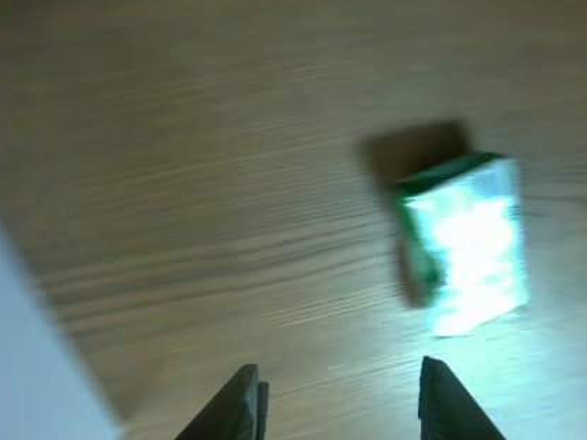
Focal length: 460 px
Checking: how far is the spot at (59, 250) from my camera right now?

Its depth is about 0.226 m.

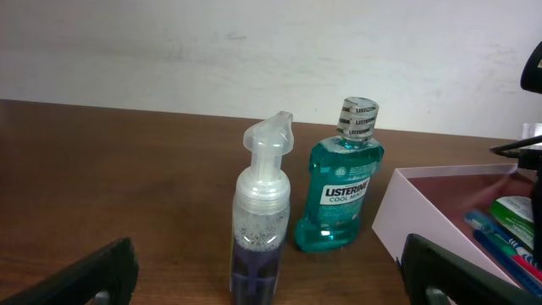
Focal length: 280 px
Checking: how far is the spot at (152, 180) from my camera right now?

Its depth is about 0.402 m.

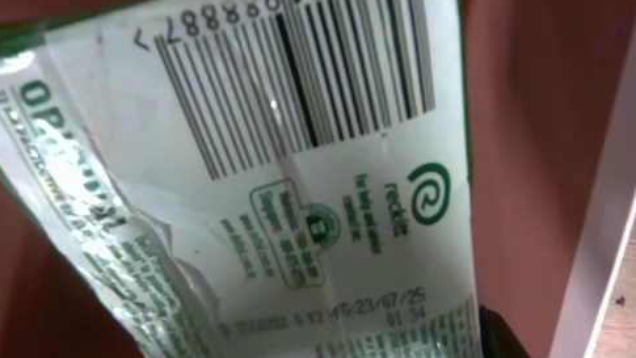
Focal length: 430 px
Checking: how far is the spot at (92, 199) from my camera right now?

Its depth is about 0.046 m.

